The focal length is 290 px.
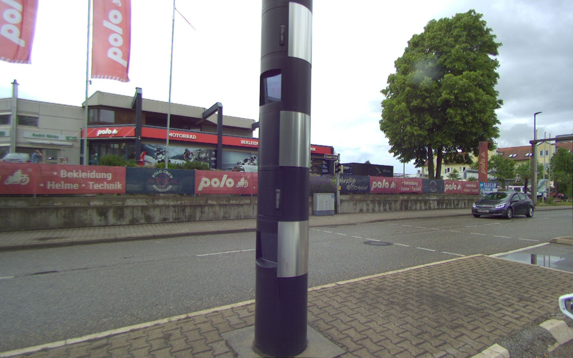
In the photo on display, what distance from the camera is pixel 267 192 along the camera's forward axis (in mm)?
2270

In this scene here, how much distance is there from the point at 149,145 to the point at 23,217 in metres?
18.1

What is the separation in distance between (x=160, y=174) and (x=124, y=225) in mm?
2242

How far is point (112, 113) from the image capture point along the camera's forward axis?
2968 centimetres

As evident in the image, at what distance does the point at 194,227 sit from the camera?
32.0 feet

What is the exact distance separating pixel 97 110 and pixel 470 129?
34915mm

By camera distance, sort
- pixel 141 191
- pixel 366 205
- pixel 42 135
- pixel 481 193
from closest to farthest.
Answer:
1. pixel 141 191
2. pixel 366 205
3. pixel 481 193
4. pixel 42 135

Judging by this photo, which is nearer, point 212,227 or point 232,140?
point 212,227

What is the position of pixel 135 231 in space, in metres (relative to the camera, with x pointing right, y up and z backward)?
(-4.64, -1.48, -8.87)

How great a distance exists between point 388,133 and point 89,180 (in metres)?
25.0

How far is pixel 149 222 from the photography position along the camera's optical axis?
1069cm

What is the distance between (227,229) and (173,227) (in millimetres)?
1786

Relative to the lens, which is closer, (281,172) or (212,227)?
(281,172)

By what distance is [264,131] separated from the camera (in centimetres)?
234

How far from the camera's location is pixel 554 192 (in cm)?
3693

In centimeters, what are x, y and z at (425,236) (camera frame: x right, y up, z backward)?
(406, -158, -871)

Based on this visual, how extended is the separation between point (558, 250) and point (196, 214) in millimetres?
11232

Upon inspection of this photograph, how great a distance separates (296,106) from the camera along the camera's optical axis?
2287mm

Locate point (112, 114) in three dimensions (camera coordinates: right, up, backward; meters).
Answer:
(-17.69, 6.43, -29.58)

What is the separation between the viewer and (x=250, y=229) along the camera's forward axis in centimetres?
1038

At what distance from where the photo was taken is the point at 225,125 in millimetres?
39221

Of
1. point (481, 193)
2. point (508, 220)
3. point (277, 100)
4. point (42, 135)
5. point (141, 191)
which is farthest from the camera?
point (42, 135)

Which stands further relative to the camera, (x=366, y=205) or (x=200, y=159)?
(x=200, y=159)
